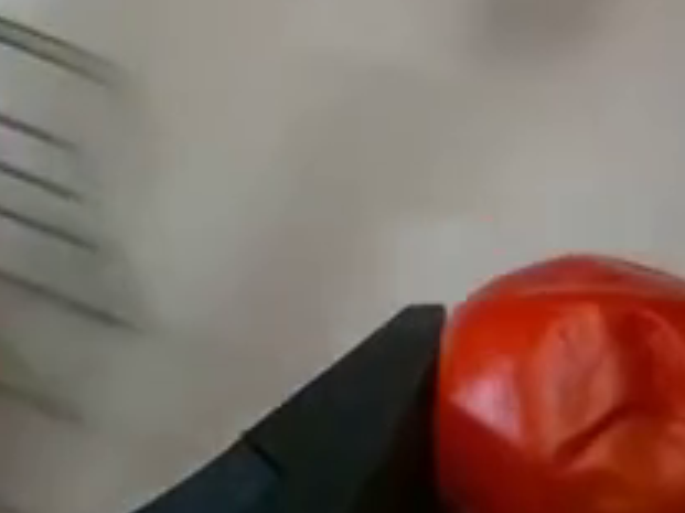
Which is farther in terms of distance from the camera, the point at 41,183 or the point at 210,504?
the point at 41,183

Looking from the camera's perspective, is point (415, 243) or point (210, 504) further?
point (415, 243)

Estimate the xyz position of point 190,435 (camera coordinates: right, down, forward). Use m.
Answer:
(-0.039, 0.047, 0.297)

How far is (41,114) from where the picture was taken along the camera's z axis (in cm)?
34.5

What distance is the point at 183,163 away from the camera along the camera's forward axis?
1.078 ft

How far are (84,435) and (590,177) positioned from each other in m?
0.15

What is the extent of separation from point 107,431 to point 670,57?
191 millimetres

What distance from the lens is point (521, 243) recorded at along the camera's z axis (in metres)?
0.30

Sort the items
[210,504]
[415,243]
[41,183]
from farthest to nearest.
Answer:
1. [41,183]
2. [415,243]
3. [210,504]

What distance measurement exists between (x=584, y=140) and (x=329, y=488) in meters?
0.25

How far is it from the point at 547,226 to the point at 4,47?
185 mm

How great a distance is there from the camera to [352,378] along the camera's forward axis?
0.287 ft

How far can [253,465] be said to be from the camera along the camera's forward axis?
7.4 centimetres

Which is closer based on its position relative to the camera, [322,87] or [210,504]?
[210,504]

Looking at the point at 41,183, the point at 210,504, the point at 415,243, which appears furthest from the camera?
the point at 41,183

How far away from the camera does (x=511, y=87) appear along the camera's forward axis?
31.5 centimetres

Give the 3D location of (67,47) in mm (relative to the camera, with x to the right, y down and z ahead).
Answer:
(-86, -67, 353)

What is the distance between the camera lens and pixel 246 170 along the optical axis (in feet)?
1.06

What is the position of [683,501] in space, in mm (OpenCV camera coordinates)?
(26, 18, 79)

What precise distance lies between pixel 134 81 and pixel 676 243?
17.4 centimetres

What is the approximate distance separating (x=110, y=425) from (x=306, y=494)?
0.24m

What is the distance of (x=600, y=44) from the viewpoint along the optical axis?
31.4cm

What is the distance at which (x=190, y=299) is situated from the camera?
0.31 metres
